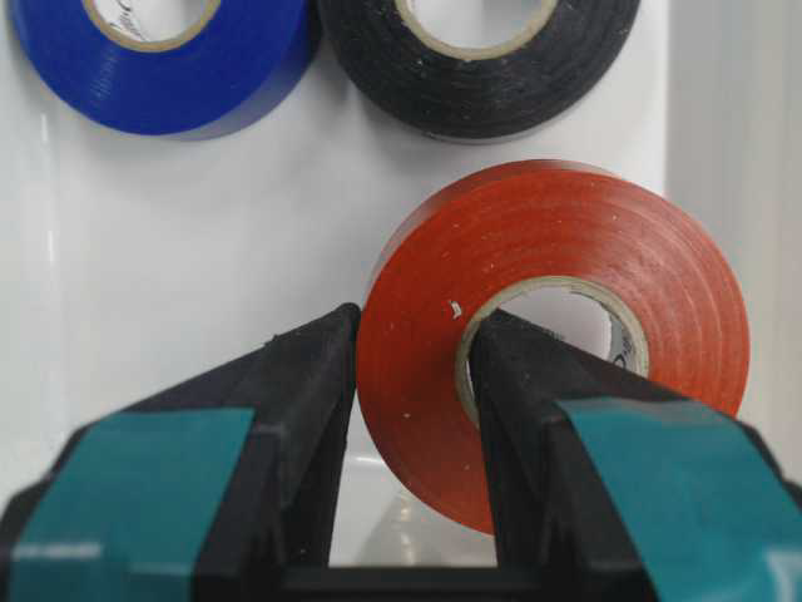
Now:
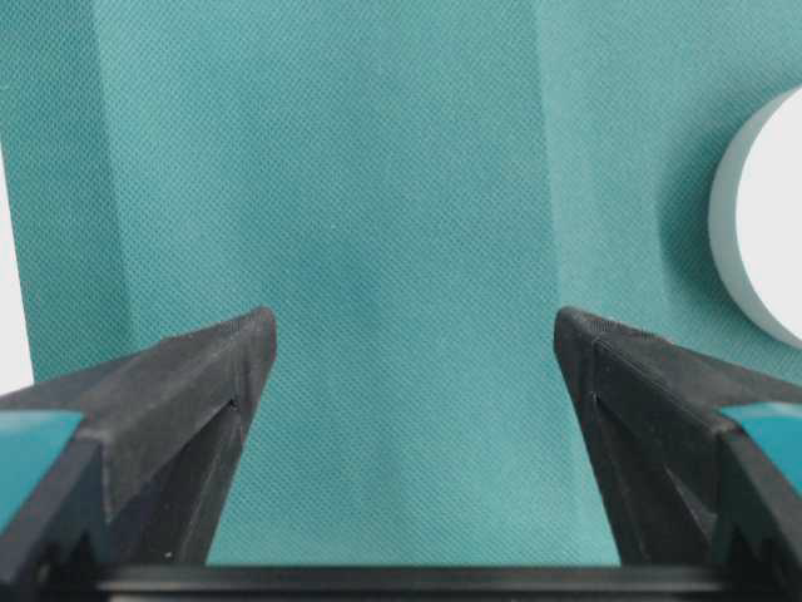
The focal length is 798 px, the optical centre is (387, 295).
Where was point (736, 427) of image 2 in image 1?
on the gripper
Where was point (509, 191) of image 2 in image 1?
out of view
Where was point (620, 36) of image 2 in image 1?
out of view
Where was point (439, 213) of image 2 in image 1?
out of view
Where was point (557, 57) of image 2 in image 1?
out of view
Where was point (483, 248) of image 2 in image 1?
out of view
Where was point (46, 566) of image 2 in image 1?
on the gripper
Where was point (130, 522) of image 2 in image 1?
on the gripper
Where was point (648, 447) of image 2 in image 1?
on the gripper
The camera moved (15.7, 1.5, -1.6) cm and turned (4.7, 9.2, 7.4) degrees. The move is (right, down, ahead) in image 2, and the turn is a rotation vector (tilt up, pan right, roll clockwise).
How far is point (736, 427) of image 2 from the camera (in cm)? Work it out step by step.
Same point in image 1: it moves with the camera, so can't triangulate
Depth by eye: about 9.3 cm
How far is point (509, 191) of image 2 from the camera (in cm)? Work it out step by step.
Same point in image 1: out of view, so can't triangulate
Depth by eye: about 21.3 cm
